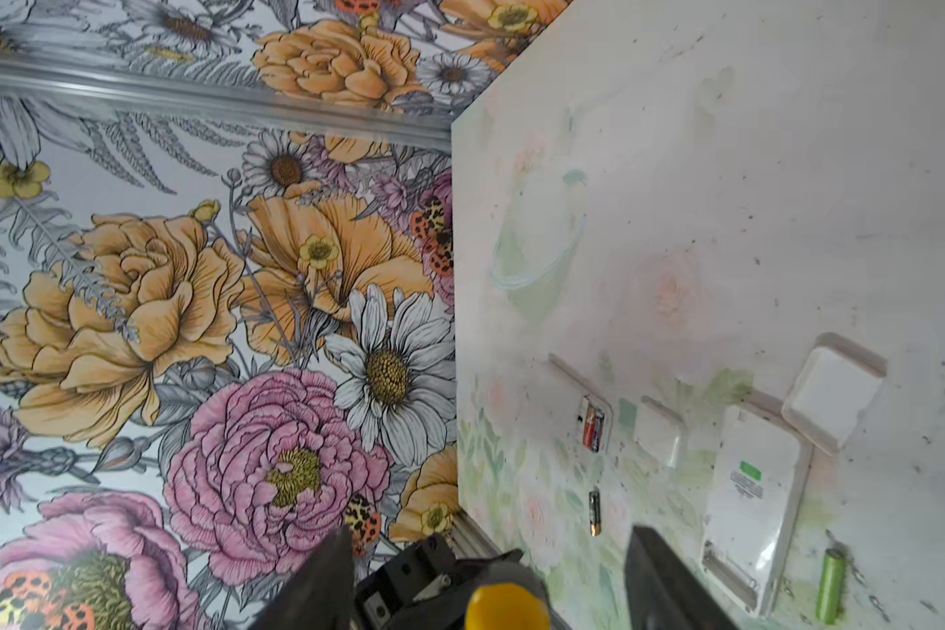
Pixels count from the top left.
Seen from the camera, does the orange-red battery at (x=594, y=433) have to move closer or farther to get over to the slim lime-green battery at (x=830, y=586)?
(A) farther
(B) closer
(B) closer
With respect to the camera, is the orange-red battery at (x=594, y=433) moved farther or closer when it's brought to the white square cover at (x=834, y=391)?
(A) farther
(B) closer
(B) closer
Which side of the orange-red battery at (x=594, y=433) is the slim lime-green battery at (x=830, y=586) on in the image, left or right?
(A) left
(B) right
(B) right
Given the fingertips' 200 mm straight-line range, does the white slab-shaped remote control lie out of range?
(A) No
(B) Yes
(B) Yes
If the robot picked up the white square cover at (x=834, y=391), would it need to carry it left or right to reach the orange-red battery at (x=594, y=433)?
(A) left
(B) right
(A) left
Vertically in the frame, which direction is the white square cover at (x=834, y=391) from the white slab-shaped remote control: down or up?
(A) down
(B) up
(B) up
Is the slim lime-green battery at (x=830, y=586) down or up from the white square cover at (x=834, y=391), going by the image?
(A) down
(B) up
(A) down
